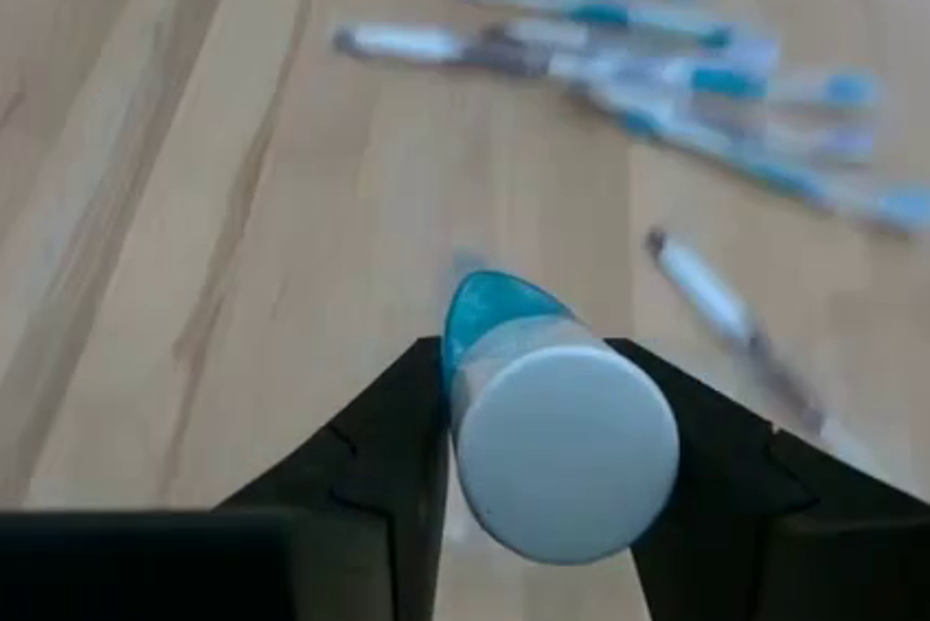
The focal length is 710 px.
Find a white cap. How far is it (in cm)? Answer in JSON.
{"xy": [566, 431], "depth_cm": 7.3}
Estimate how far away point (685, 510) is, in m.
0.073
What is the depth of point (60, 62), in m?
0.341
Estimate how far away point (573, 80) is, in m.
0.402
